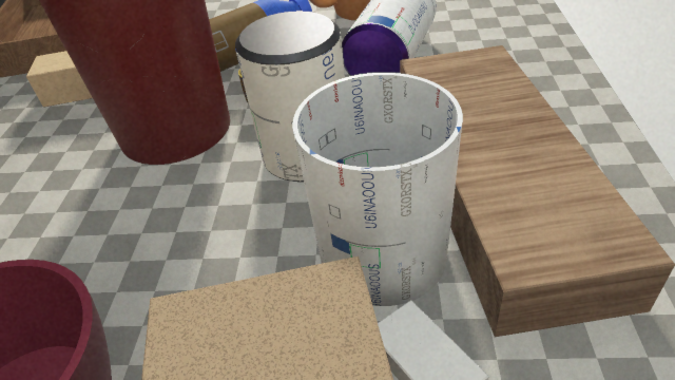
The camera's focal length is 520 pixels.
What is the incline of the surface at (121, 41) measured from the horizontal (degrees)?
87
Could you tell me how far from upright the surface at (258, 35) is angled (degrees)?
90
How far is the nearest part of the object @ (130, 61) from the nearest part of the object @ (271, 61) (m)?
0.042
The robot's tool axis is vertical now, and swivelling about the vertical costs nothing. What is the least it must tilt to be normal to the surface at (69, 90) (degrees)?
90
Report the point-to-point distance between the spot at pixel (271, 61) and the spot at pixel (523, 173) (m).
0.176
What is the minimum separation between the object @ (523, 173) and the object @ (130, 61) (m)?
0.156
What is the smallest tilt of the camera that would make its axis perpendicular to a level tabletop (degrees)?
48
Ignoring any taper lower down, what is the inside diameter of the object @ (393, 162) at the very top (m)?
0.084
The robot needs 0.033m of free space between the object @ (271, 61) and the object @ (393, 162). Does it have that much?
no
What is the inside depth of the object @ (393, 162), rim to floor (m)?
0.109
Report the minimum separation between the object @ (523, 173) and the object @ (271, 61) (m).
0.054
